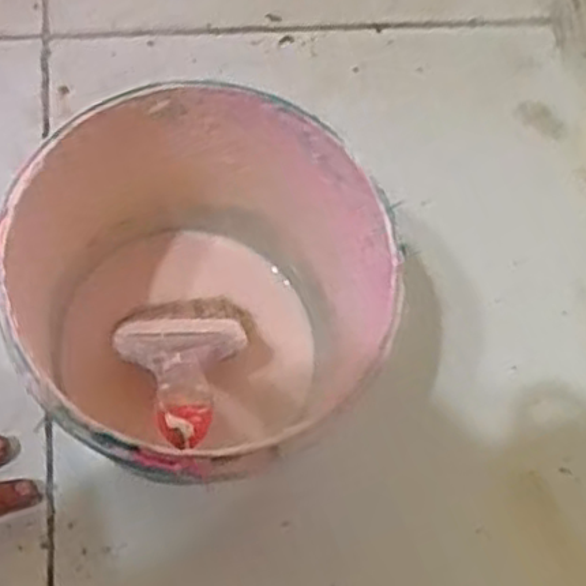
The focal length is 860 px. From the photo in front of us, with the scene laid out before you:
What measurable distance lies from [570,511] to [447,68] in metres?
0.282

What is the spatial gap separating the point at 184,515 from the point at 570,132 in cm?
33.8

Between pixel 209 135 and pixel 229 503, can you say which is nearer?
pixel 209 135

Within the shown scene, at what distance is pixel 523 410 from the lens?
50.4 centimetres

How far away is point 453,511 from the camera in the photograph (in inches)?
18.99

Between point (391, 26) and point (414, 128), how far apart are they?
0.078 meters

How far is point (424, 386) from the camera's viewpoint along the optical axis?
497mm

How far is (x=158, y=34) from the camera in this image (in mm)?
548

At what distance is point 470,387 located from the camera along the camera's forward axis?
504 millimetres

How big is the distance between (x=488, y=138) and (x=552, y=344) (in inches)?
5.34

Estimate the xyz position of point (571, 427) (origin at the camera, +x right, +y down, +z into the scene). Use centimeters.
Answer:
(15.5, 7.5, 50.6)

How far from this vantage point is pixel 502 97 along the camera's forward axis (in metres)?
0.570

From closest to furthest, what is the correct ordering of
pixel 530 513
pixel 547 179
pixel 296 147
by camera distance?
1. pixel 296 147
2. pixel 530 513
3. pixel 547 179

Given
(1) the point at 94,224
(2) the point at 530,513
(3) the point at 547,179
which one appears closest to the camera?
(1) the point at 94,224

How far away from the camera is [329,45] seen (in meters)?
0.568

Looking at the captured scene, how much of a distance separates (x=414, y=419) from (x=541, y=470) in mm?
75

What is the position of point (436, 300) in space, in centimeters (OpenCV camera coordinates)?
(8.3, 0.4, 51.5)

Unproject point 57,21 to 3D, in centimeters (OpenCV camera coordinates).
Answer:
(-15.1, -17.6, 53.8)

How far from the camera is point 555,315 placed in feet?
1.718

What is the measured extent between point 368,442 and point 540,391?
106mm

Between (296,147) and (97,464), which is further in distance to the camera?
(97,464)

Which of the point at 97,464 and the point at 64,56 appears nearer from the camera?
the point at 97,464

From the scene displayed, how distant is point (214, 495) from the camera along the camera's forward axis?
462mm
